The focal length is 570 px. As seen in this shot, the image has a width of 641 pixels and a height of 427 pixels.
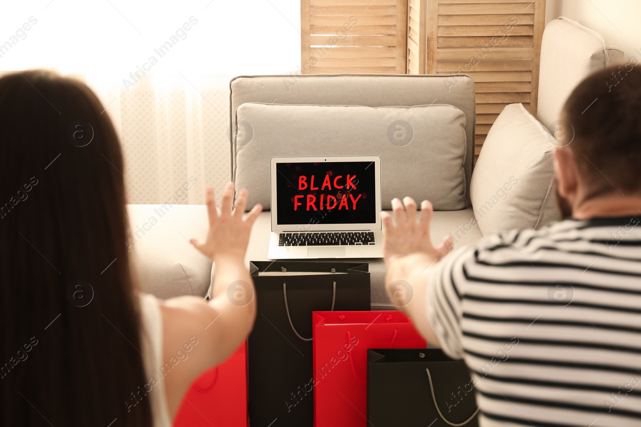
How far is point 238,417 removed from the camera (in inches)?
57.3

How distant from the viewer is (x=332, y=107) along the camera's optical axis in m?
2.12

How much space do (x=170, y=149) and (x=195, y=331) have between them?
241cm

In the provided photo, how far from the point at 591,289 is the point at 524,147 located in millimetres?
1236

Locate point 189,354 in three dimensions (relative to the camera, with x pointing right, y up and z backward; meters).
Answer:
(-0.16, -0.17, -0.68)

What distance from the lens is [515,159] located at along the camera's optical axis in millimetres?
1755

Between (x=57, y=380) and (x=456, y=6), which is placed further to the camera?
(x=456, y=6)

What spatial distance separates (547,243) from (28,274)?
0.56 meters

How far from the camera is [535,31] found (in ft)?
7.98

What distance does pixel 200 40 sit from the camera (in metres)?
2.83

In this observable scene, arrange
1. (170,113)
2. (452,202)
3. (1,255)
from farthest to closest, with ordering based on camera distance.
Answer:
(170,113) > (452,202) > (1,255)

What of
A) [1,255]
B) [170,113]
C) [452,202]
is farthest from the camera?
[170,113]

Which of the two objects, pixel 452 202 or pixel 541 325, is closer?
pixel 541 325

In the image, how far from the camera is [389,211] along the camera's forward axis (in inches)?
82.0

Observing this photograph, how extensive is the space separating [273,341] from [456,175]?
0.97m

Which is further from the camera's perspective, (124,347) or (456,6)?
(456,6)

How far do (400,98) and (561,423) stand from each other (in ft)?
5.57

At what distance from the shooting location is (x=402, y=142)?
2.05 m

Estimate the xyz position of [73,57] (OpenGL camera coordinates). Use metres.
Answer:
(-1.23, 0.77, -2.83)

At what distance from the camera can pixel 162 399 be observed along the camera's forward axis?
0.66m

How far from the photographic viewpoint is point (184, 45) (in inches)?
112

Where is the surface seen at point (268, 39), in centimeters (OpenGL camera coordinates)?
(-26, 86, -282)

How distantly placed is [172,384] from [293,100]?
163 cm
